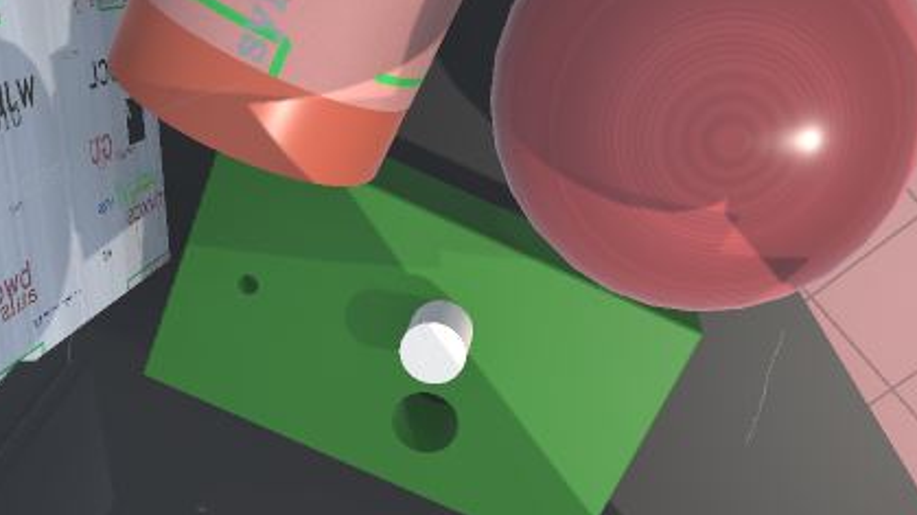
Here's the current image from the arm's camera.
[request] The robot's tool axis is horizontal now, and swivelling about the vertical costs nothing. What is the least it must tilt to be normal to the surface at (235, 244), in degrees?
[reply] 90°
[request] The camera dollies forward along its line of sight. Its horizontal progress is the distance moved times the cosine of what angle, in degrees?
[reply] 70°
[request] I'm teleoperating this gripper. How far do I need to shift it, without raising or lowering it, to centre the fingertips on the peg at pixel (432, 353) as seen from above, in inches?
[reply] 1 inch
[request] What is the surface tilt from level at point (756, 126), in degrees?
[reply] 9°
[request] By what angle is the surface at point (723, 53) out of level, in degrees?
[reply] 23°
